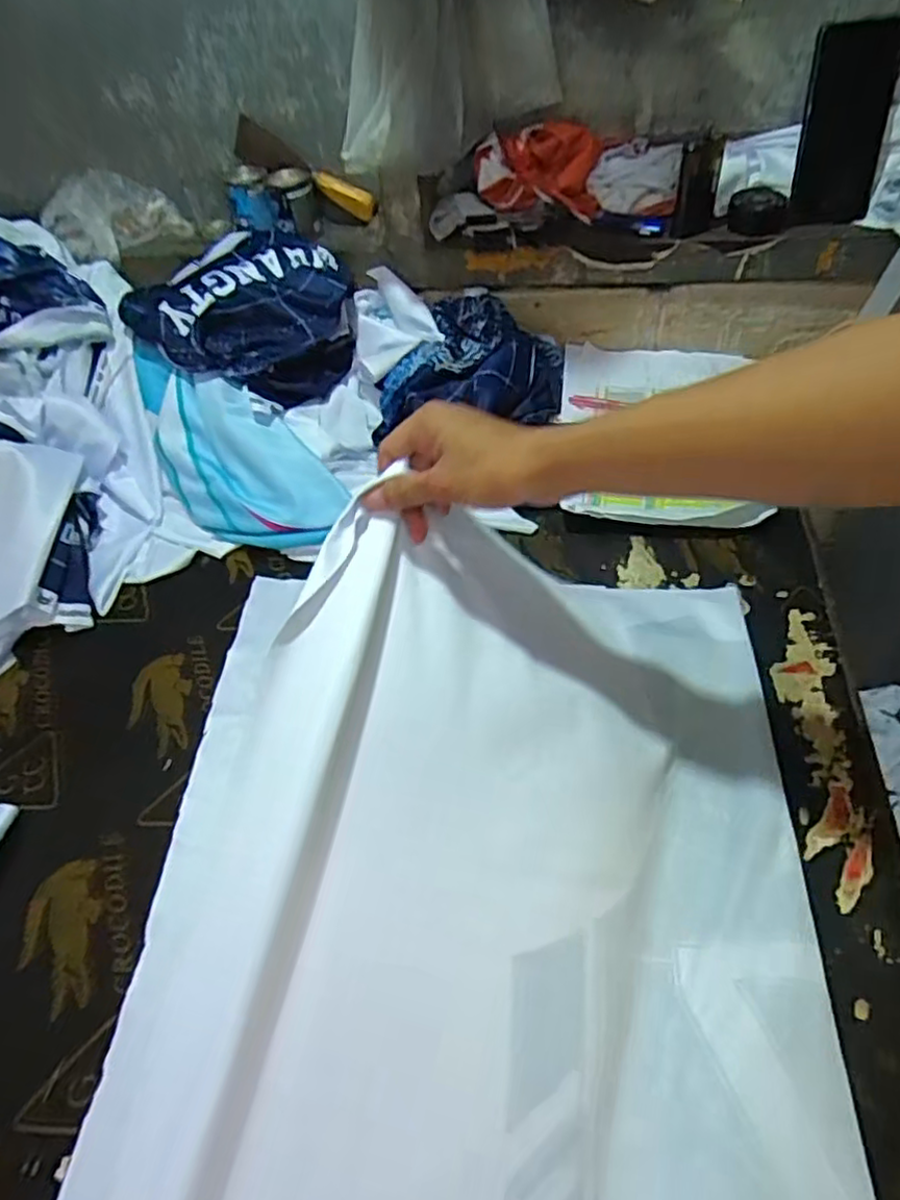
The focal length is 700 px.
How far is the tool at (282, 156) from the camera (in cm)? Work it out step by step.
Opposite edges: (235, 134), (372, 218)
Physical size across the line of sight ~ 18.6 cm
Apparent size = sqrt((372 - 235)**2 + (218 - 134)**2) = 161 px
Depth = focal length * physical size / apparent size = 700 * 18.6 / 161 = 80.9 cm
